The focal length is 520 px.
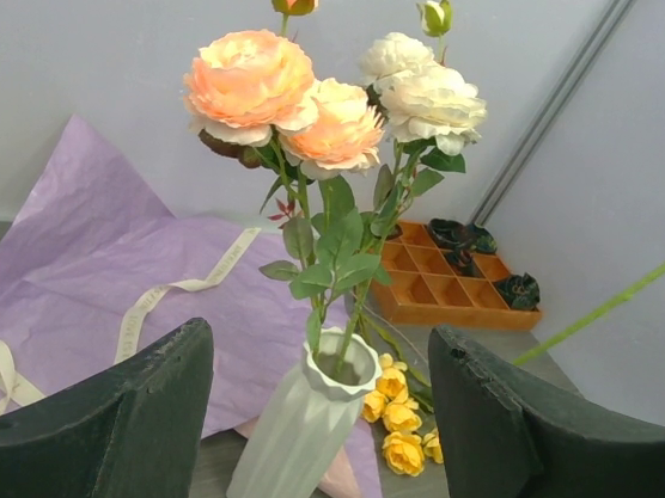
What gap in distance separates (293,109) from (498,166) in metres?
0.913

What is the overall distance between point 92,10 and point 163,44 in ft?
0.305

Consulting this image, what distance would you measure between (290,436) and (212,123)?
283 mm

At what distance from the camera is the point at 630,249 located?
0.889 metres

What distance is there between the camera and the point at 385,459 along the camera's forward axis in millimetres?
657

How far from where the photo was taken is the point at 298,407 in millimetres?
429

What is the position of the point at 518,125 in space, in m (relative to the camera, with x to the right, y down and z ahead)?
(0.375, -0.248, 1.051)

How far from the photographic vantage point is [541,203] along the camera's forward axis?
105.6 centimetres

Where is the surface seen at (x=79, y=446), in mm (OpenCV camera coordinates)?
(-34, 27, 68)

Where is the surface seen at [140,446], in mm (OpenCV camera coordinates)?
(-34, 35, 89)

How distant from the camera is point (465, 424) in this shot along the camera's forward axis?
106mm

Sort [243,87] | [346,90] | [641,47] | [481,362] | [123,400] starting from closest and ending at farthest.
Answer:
[123,400]
[481,362]
[243,87]
[346,90]
[641,47]

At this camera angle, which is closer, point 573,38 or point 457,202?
point 573,38

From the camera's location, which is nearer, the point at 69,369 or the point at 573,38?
the point at 69,369

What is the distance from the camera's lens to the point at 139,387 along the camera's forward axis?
9.1 centimetres

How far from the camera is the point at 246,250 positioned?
2.893 ft

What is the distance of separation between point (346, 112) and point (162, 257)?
55.6cm

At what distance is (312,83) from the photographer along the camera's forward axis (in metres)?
0.288

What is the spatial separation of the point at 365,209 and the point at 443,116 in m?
0.671

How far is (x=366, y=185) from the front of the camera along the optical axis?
3.292 feet

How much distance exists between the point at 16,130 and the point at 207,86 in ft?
1.829

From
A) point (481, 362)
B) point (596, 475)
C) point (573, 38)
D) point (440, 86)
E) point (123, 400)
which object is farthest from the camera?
point (573, 38)

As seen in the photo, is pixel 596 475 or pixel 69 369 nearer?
pixel 596 475
